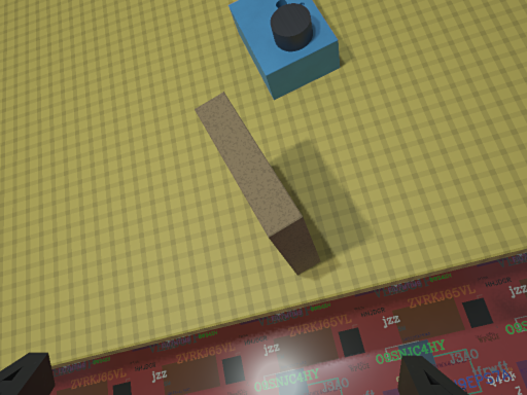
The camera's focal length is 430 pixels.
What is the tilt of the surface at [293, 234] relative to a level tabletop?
90 deg

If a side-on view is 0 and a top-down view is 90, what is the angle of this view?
67 deg

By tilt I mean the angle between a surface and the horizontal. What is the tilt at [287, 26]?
0 deg

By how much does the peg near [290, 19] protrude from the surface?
1 inch

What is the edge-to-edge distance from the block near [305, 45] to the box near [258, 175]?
3 inches

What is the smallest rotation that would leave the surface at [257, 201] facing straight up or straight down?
0 deg

